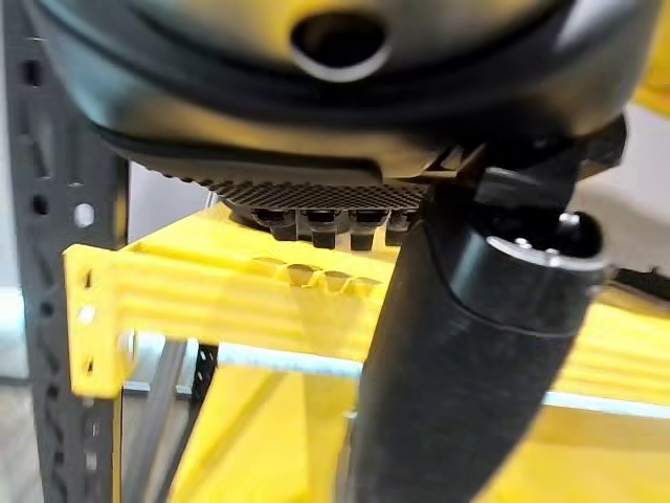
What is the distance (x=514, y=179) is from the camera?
0.06m

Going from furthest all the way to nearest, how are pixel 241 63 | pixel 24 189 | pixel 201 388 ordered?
1. pixel 201 388
2. pixel 24 189
3. pixel 241 63

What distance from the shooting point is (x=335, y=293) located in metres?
0.20

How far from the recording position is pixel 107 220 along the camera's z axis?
0.18 meters

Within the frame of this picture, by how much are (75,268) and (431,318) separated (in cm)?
21.4

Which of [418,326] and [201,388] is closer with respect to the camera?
[418,326]

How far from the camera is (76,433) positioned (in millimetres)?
233

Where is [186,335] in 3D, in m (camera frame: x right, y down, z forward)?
(-0.105, 0.046, 0.204)

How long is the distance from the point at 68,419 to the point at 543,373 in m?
0.31

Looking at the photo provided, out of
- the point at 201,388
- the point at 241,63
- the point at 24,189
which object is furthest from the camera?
the point at 201,388

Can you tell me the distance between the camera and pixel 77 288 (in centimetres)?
18.9

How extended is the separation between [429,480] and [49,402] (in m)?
0.27

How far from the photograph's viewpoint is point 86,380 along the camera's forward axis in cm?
21.1

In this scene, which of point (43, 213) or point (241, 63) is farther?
point (43, 213)

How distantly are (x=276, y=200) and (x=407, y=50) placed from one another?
0.154 feet

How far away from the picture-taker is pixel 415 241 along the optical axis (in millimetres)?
70

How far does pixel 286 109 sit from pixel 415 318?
4.8 centimetres

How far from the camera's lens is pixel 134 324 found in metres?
0.20

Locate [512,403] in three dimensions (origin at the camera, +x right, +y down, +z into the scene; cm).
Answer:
(3.4, 2.9, 6.6)

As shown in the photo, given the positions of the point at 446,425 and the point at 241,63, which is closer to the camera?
the point at 241,63

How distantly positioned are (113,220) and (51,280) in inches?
2.16

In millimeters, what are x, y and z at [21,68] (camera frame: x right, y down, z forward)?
(-173, -104, 162)

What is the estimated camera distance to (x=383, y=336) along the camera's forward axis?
7.9 centimetres
